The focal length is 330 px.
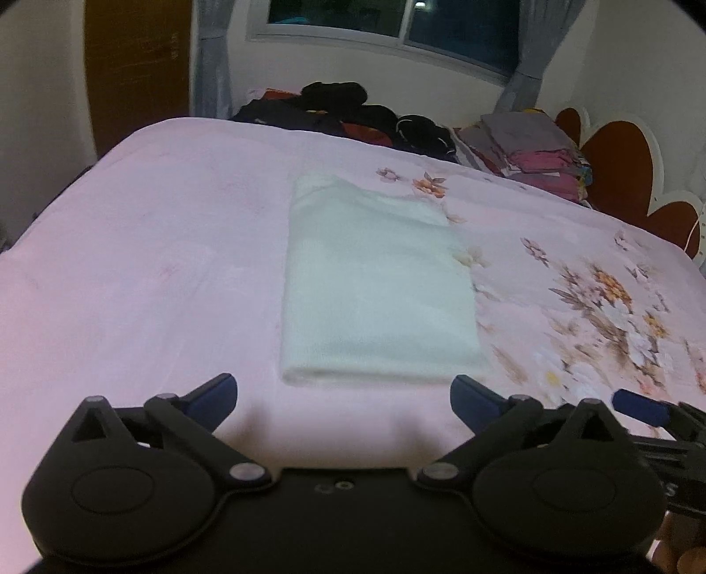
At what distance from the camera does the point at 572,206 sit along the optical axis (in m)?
0.629

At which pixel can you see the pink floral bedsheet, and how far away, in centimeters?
(146,264), 29.1 centimeters

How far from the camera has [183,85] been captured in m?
1.532

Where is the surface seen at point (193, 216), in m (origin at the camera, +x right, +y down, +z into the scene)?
(-0.183, -0.099, 0.356)

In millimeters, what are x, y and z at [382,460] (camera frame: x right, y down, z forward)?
(27, 118, 218)

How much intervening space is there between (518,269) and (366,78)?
1.786m

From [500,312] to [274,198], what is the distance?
316mm

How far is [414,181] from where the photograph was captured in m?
0.517

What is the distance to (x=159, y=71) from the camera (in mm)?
1427

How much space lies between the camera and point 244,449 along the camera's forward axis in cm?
20.3

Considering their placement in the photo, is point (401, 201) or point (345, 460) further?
point (401, 201)

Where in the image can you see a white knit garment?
[375,291]

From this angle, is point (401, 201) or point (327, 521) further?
point (401, 201)

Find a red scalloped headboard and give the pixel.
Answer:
[626, 176]

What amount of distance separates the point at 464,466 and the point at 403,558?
0.092 feet

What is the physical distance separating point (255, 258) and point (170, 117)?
2.015 m

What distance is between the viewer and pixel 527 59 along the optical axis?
1394 millimetres

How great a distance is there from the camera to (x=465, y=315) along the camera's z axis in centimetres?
33.4

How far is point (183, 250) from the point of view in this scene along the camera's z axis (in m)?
0.315

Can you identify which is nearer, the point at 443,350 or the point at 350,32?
the point at 443,350
